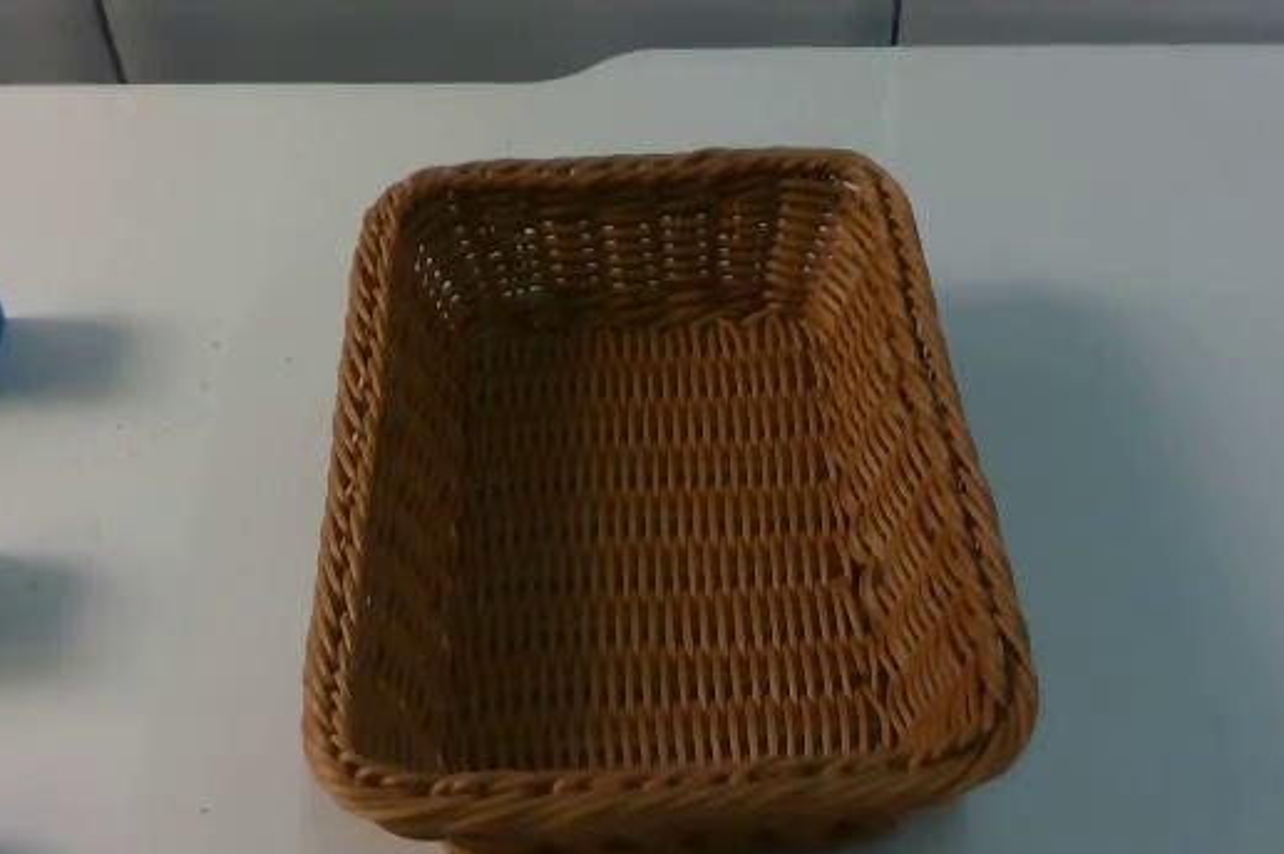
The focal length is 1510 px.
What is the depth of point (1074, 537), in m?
0.531
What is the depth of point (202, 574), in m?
0.535
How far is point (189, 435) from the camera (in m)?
0.583
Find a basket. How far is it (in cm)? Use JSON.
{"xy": [666, 597], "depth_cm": 51.5}
